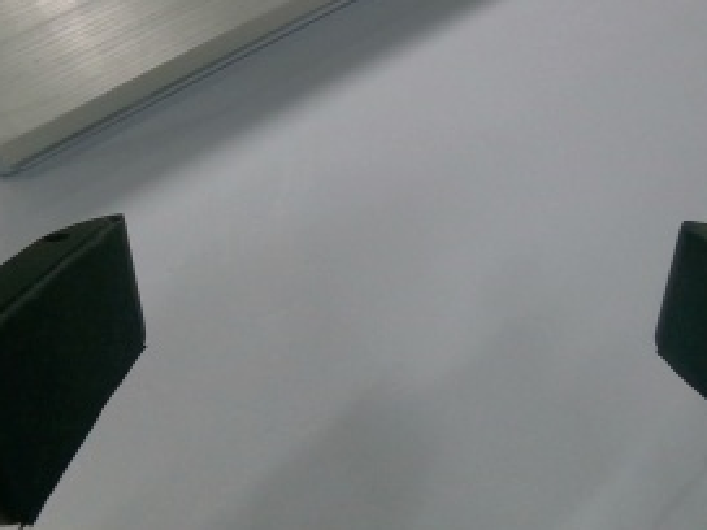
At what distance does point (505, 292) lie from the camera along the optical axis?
16.8 centimetres

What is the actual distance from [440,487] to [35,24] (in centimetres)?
24.7

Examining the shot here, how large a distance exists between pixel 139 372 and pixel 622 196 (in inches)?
6.33

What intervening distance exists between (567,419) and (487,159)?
94mm

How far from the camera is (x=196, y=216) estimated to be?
0.635ft

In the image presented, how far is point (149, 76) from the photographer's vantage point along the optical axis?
21.9 cm

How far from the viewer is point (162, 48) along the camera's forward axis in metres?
0.226

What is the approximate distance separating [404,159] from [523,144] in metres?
0.044

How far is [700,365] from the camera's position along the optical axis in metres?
0.089

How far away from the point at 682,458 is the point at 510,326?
0.052 meters

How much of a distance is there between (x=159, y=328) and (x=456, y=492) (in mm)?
96

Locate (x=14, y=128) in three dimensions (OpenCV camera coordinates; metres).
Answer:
(-0.123, -0.049, 0.204)

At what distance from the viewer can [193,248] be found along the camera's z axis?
186mm

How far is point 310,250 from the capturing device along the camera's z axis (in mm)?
182

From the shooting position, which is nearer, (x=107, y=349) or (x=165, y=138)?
(x=107, y=349)

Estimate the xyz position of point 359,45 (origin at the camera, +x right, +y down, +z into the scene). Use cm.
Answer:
(0.3, -9.5, 24.3)

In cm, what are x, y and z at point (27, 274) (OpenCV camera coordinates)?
(-4.3, 0.1, 7.5)

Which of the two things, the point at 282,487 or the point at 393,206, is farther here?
the point at 393,206

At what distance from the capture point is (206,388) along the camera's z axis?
15.7cm

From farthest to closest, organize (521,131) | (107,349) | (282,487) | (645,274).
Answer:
(521,131)
(645,274)
(282,487)
(107,349)

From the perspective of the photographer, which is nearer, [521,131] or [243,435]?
[243,435]

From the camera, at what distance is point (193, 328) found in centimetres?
16.8

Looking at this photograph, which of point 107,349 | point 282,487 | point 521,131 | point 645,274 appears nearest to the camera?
point 107,349
